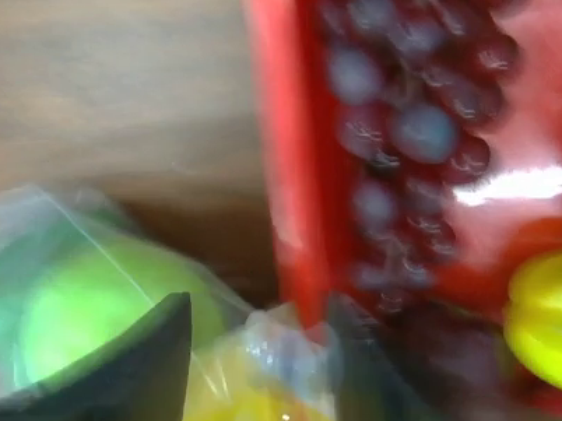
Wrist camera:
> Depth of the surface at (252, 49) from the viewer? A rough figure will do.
26 cm
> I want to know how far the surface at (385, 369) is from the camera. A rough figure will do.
9 cm
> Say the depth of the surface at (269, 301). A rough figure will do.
30 cm
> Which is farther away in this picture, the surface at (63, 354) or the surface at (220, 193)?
The surface at (220, 193)
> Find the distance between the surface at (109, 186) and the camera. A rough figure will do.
29 cm
